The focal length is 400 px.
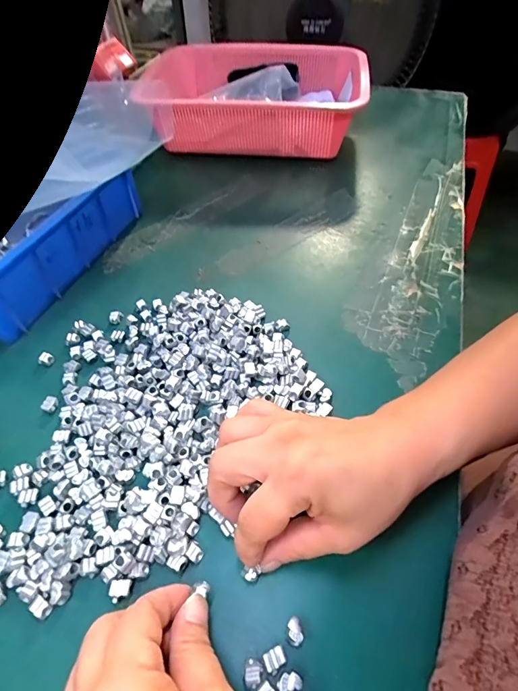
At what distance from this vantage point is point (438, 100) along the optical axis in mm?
615

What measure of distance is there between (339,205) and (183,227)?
18.5 centimetres

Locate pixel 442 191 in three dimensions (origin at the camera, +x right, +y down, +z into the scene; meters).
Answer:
(0.224, -0.189, 0.487)

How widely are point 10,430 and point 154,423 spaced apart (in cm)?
11.3

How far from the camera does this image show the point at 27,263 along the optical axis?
343 mm

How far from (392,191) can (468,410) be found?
344 millimetres

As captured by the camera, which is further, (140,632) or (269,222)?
(269,222)

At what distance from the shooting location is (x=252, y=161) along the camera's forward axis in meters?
0.54

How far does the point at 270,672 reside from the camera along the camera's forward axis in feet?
0.67

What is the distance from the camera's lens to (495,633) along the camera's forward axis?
0.17m

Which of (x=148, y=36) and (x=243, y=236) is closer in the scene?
(x=243, y=236)

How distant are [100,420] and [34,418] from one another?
0.06m

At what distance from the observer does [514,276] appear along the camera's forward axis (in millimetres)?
1390

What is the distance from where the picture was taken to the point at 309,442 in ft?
0.70

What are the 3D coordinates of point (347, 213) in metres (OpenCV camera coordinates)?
(0.102, -0.153, 0.462)

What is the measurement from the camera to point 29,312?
358 millimetres

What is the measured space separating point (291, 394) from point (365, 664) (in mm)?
165

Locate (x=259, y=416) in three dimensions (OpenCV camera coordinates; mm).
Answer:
(0, 44, 249)

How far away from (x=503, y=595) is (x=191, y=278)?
0.34m

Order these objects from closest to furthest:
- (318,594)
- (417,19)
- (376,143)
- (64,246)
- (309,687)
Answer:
(309,687)
(318,594)
(64,246)
(376,143)
(417,19)

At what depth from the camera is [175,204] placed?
0.49 metres

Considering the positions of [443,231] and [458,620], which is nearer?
[458,620]

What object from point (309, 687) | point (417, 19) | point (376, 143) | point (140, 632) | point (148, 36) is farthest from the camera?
point (148, 36)
